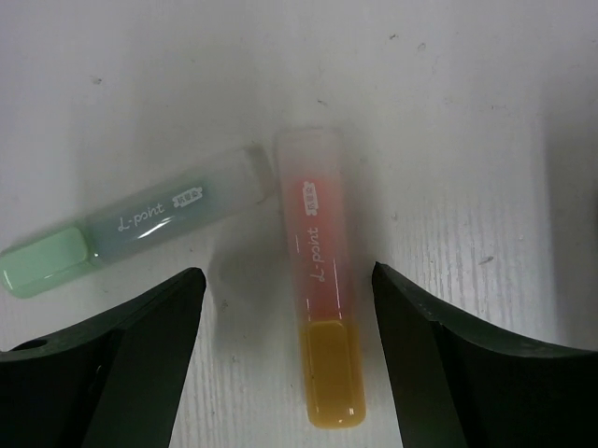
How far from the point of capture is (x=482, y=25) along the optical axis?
0.472 ft

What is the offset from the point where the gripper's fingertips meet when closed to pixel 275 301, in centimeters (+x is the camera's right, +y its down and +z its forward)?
(-0.6, 1.2, 0.5)

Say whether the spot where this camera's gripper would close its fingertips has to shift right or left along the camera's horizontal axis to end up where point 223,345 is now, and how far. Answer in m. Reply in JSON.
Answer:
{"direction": "left", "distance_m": 0.028}

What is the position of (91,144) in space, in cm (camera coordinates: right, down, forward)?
(-9.2, -3.6, 16.1)

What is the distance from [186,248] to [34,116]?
0.301 ft

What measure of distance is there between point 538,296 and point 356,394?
0.268 ft

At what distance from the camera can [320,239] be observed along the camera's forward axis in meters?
0.148

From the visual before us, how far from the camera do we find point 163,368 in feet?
0.346

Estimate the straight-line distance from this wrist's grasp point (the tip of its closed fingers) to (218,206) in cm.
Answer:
4.1

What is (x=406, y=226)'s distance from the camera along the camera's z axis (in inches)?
5.86

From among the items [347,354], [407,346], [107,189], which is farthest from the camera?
[107,189]

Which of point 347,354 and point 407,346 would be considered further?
point 347,354

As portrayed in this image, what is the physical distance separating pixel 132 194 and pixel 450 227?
0.441 feet

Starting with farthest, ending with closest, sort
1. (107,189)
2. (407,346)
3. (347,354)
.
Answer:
1. (107,189)
2. (347,354)
3. (407,346)

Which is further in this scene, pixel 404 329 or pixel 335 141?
pixel 335 141

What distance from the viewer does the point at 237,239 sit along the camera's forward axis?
15.5cm

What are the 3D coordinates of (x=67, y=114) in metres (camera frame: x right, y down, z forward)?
(-0.103, -0.050, 0.161)

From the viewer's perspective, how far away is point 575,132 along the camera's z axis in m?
0.142

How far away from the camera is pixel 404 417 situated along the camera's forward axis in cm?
10.8

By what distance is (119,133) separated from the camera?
0.159 meters

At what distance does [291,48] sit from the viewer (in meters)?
0.151

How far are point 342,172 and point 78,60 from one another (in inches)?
4.94

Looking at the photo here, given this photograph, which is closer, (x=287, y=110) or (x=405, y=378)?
(x=405, y=378)

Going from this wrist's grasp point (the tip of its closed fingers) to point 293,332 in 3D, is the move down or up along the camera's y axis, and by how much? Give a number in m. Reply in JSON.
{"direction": "down", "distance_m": 0.025}

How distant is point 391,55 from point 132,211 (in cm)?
12.6

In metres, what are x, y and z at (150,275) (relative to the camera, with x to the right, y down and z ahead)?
(-0.065, 0.021, 0.160)
